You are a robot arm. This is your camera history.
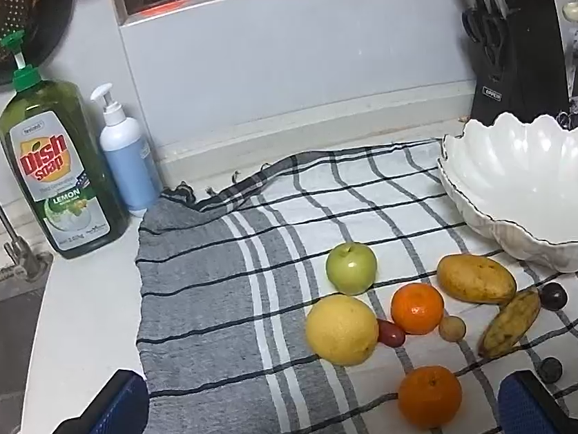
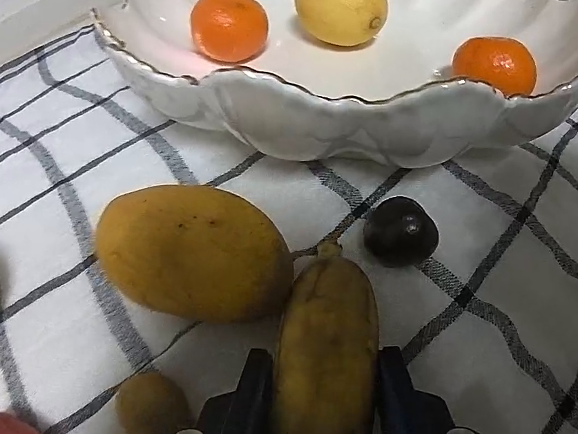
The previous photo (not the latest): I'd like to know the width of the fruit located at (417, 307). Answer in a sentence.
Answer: The width across the fruit located at (417, 307) works out to 47mm.
